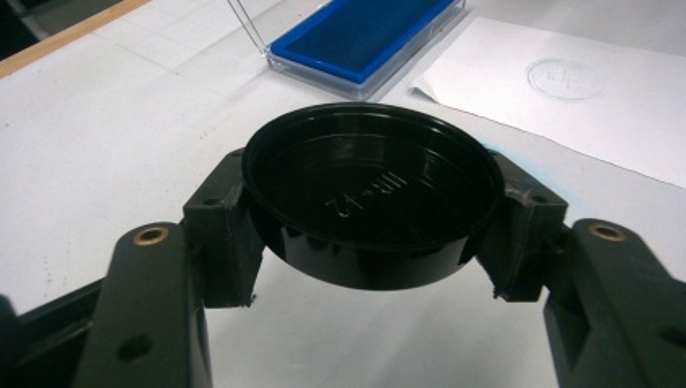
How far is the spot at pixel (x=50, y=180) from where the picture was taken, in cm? 21.6 cm
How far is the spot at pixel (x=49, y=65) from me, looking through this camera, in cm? 31.5 cm
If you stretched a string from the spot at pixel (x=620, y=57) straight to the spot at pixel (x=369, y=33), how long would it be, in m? 0.159 m
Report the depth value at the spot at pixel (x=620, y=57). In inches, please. 8.5 in
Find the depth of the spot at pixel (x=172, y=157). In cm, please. 21.5 cm
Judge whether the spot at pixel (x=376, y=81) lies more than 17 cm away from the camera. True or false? true
